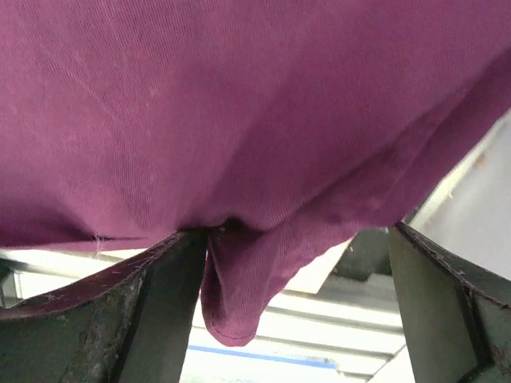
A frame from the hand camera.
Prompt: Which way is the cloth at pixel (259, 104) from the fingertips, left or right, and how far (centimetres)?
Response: left by 1.1 centimetres

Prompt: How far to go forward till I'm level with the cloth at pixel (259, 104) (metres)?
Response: approx. 0.024 metres

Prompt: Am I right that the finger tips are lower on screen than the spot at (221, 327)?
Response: no

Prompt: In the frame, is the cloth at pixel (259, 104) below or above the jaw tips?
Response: above

